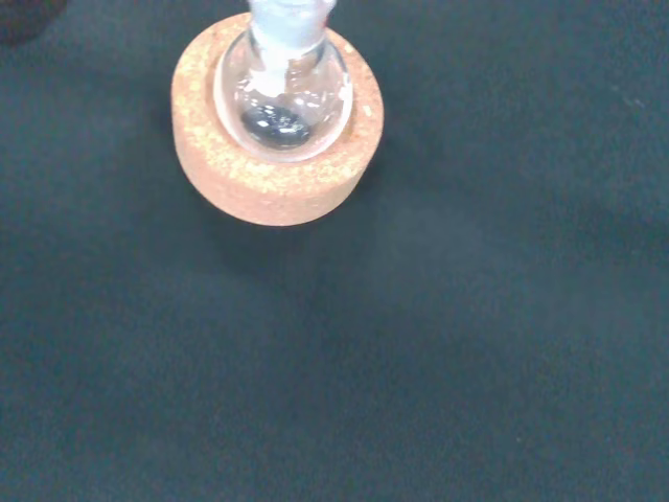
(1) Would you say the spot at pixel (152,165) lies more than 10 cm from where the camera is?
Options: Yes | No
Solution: Yes
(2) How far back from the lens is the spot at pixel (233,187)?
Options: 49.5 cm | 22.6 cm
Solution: 22.6 cm
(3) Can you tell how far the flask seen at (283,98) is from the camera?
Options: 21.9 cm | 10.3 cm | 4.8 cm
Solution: 21.9 cm
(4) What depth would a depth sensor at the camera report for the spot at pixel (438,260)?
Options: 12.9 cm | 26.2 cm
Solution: 26.2 cm
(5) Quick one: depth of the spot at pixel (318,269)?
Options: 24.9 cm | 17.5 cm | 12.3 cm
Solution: 24.9 cm
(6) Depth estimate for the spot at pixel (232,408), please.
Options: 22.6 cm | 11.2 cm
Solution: 22.6 cm
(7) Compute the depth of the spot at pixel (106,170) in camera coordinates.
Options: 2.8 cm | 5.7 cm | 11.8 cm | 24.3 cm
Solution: 24.3 cm
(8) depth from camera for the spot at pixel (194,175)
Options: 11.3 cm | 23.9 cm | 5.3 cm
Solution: 23.9 cm
